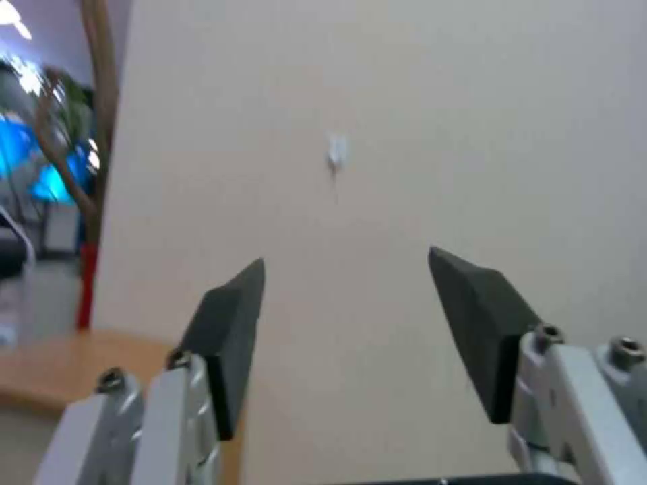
> Does the spot at pixel (361, 304) sit beyond the 50 centimetres mark from the camera? Answer yes or no.
yes
> How much distance lies between the spot at pixel (387, 383) and the spot at pixel (361, 304), point to point (centimetres)? Use a full sentence.
The 3D distance between the spot at pixel (387, 383) and the spot at pixel (361, 304) comes to 15.2 centimetres.
> need distance the spot at pixel (424, 87) to the spot at pixel (617, 67)
In centimetres, please. Use a full sentence.
The 3D distance between the spot at pixel (424, 87) and the spot at pixel (617, 67) comes to 42.6 centimetres.
> camera to the spot at pixel (583, 322) distance pls
In centimetres, please. Use a full sentence.
From where the picture was taken, the spot at pixel (583, 322) is about 72.7 centimetres away.
> How far into the scene is the spot at pixel (424, 87), counting from the camera (centimetres)? Use a full sentence.
The spot at pixel (424, 87) is at a depth of 78.6 centimetres.
> For this image, determine the depth of the spot at pixel (387, 383). In centimetres, please. Use a full sentence.
Seen from the camera, the spot at pixel (387, 383) lies at a depth of 77.1 centimetres.
